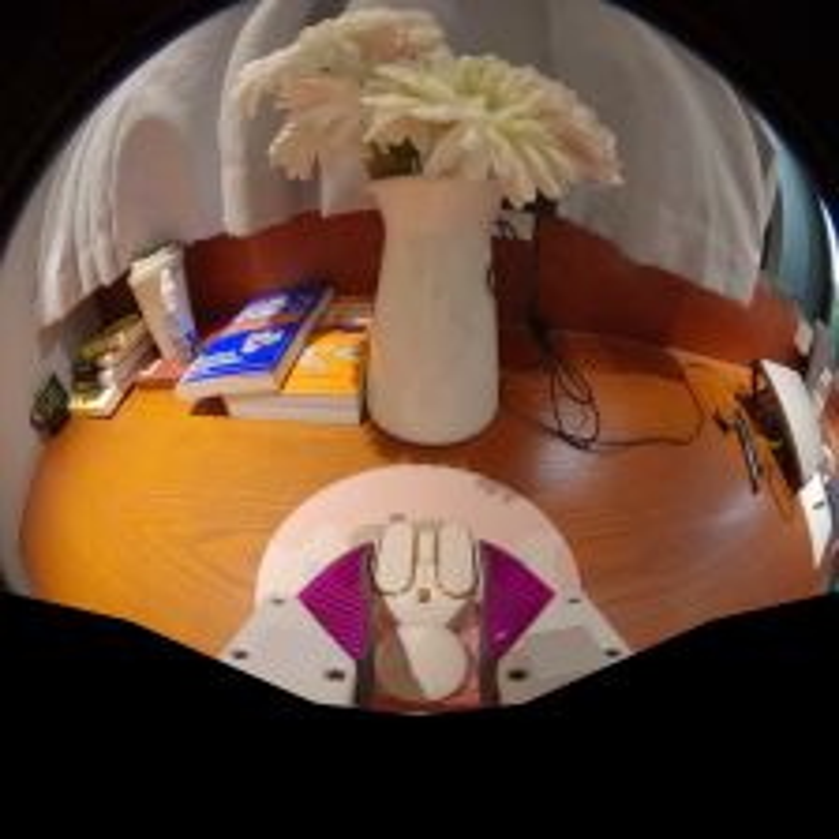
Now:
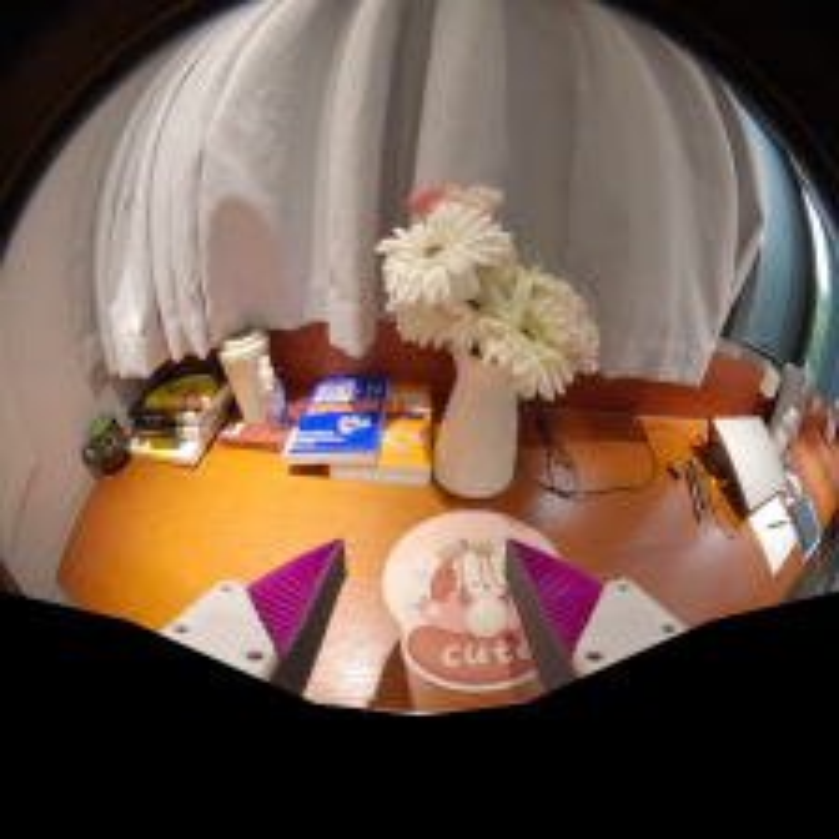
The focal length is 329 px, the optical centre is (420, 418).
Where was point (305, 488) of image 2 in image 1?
[200, 432]
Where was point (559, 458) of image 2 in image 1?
[571, 389]
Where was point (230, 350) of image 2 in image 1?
[136, 271]
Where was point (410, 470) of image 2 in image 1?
[329, 399]
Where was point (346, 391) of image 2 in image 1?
[273, 306]
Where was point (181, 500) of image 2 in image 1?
[92, 454]
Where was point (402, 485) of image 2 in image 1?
[322, 424]
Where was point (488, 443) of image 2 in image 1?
[442, 346]
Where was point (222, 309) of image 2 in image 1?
[128, 227]
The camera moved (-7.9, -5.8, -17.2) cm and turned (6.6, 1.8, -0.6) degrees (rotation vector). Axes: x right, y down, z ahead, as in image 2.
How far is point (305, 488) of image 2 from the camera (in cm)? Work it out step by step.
Same point in image 1: (200, 432)
Lens distortion: too large to triangulate
Depth ≈ 46.2 cm
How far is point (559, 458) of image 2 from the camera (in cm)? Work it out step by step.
Same point in image 1: (571, 389)
Lens distortion: too large to triangulate
Depth ≈ 53.2 cm
